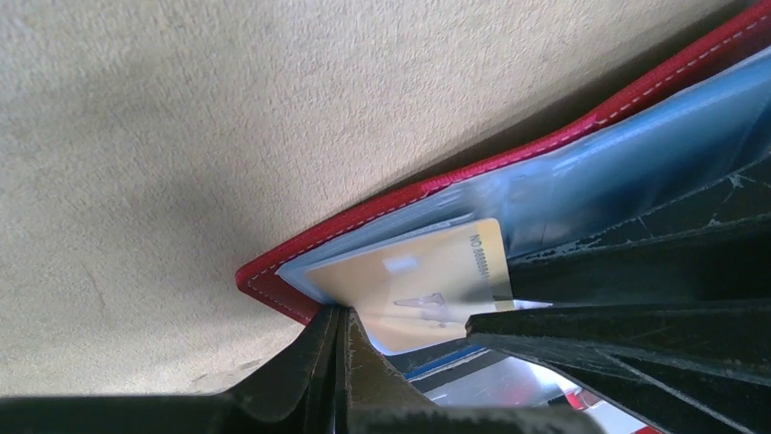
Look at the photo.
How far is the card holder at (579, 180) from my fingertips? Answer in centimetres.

Roughly 8.7 centimetres

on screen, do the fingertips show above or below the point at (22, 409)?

Above

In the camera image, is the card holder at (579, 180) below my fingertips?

No

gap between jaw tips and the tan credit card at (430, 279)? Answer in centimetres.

Roughly 3.4 centimetres

